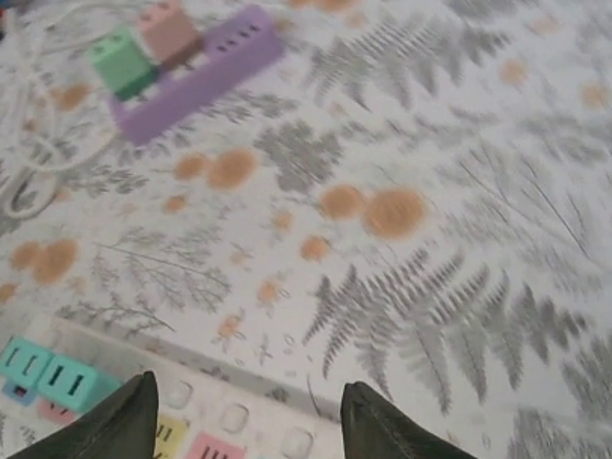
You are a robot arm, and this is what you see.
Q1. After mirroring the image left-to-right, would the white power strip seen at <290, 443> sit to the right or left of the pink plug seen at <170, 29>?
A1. left

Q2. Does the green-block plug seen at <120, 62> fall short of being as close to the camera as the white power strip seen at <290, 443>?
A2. yes

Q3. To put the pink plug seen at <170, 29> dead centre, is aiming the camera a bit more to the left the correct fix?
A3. yes

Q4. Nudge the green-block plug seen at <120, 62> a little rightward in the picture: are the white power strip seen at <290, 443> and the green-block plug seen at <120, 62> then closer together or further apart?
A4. closer together

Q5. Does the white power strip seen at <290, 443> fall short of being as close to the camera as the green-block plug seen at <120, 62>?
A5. no

